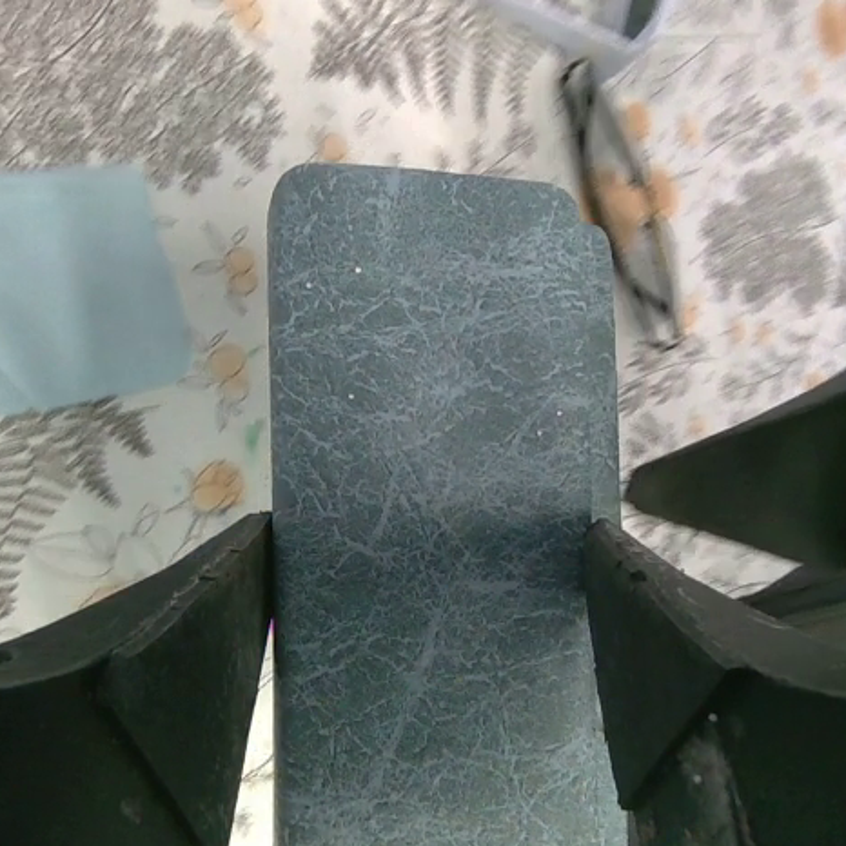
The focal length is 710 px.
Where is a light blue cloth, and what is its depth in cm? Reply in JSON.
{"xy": [11, 295], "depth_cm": 21.2}
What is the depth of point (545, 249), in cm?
14.7
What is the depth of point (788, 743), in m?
0.062
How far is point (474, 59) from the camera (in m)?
0.311
